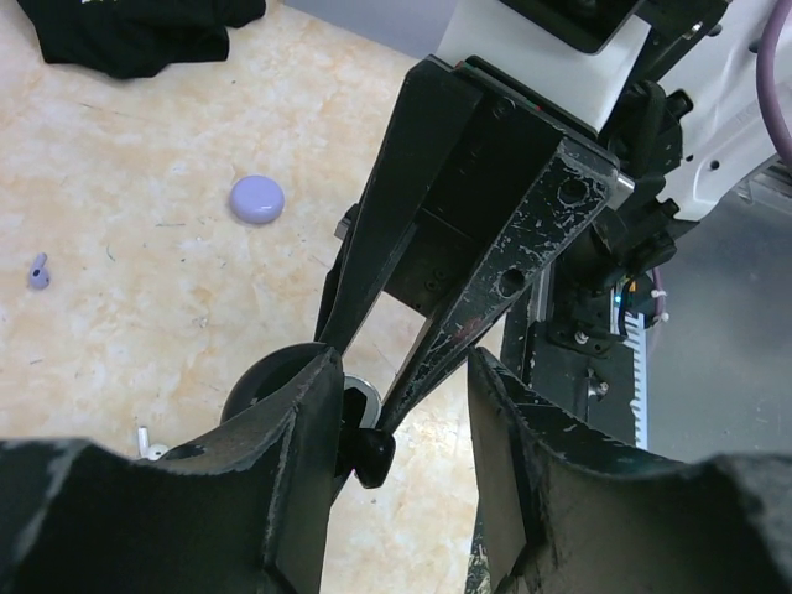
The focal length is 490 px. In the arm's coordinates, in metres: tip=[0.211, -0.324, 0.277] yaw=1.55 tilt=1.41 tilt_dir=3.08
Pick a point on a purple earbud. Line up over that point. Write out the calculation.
Purple earbud: at (40, 275)
Going straight down, the gripper lands at: (401, 366)
Offset right in the picture ≈ -0.243 m
Offset up in the picture ≈ 0.145 m
Picture right, in the arm's axes = (cos(yaw), sin(yaw)) = (cos(1.55), sin(1.55)) = (0.021, 1.000)
Picture up, in the arm's axes = (-sin(yaw), cos(yaw)) = (-1.000, 0.021)
Move = offset right × picture right + offset up × picture up = -0.243 × (0.021, 1.000) + 0.145 × (-1.000, 0.021) = (-0.150, -0.240) m
Goal = tip + move = (0.211, -0.324) + (-0.150, -0.240) = (0.061, -0.564) m
Length of the move = √((-0.150)² + (-0.240)²) = 0.283 m
Lined up to begin with (within 0.02 m)? 0.283 ≥ 0.02, so no
